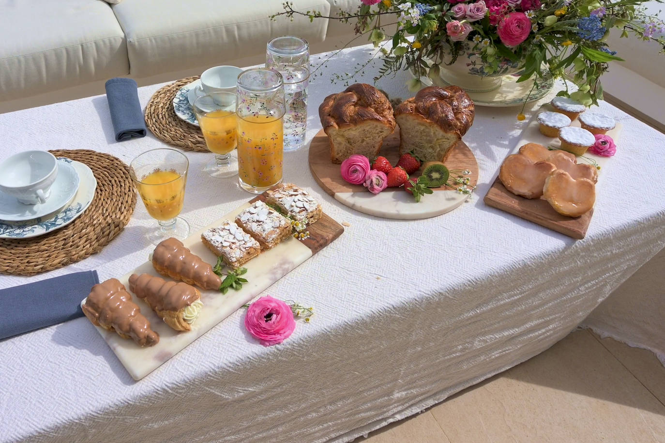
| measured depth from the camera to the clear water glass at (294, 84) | 1.164 m |
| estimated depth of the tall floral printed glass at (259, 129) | 1.036 m |
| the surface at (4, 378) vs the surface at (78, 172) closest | the surface at (4, 378) |
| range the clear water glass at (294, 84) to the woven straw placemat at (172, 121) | 0.223 m |
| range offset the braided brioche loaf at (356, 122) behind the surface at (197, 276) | 0.165 m |
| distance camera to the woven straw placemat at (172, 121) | 1.228 m |
